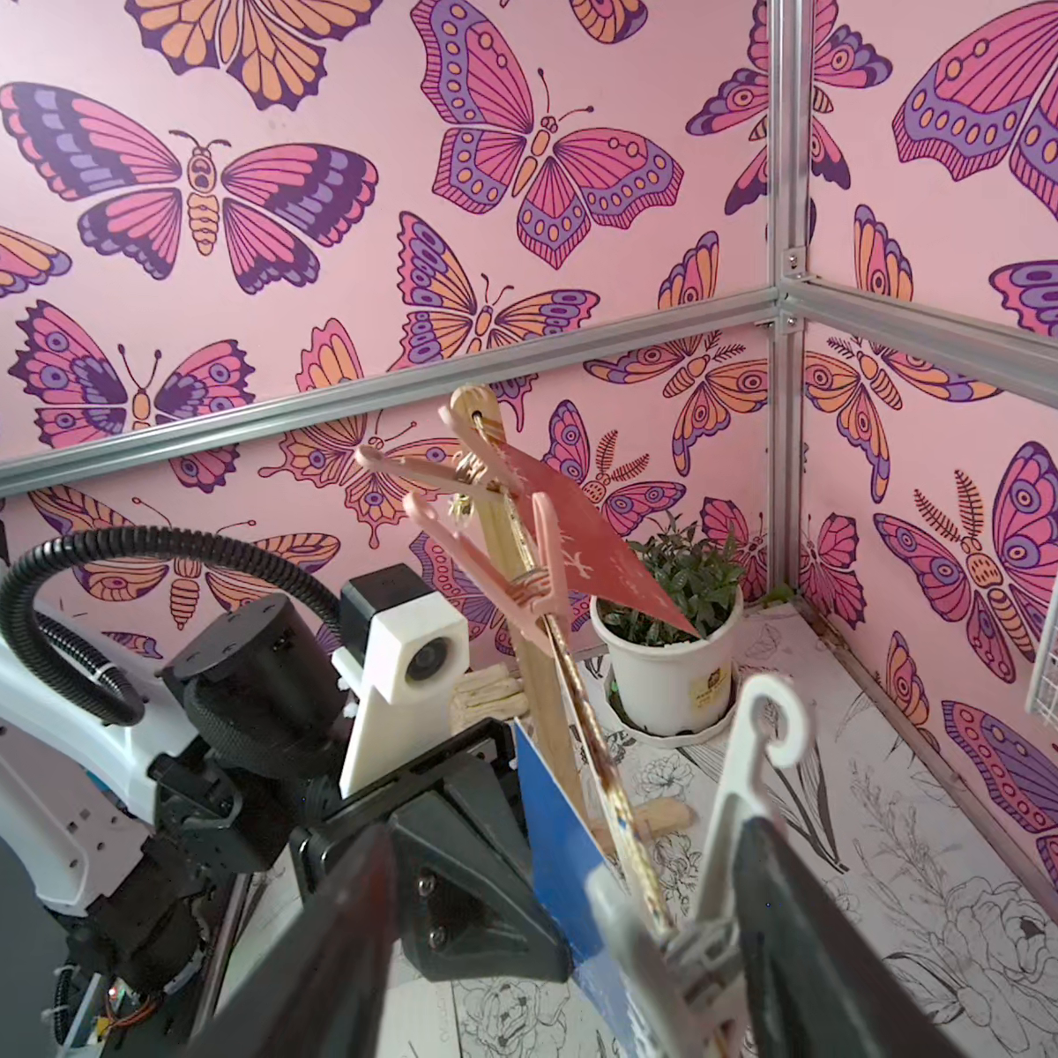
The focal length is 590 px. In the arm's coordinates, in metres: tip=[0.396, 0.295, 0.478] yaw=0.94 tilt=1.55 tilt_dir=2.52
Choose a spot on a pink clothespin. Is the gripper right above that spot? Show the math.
Pink clothespin: at (538, 597)
Where the gripper would land: (583, 914)
Error right in the image ≈ -0.018 m
Error up in the image ≈ 0.118 m
Image right, in the arm's axes = (cos(yaw), sin(yaw)) = (cos(0.94), sin(0.94)) = (0.590, 0.808)
Image up, in the arm's axes = (-sin(yaw), cos(yaw)) = (-0.808, 0.590)
Move = error right * image right + error up * image up = -0.018 * (0.590, 0.808) + 0.118 * (-0.808, 0.590) = (-0.106, 0.055) m
Goal = tip + move = (0.396, 0.295) + (-0.106, 0.055) = (0.290, 0.350) m
Length of the move = sqrt((-0.106)^2 + 0.055^2) = 0.119 m
Lined up (within 0.02 m)? 0.119 >= 0.02, so no
